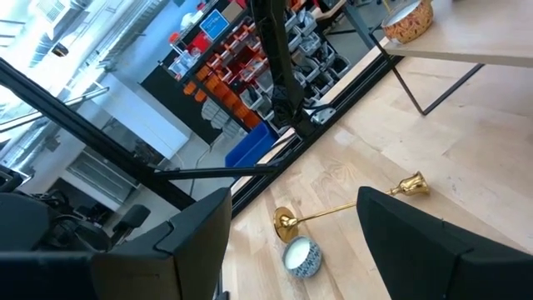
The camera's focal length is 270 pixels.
How far the fingers are from the gold candle stick holder at <413, 186>?
1. 26 inches
2. 6 inches
3. 13 inches
4. 53 inches
Answer: 3
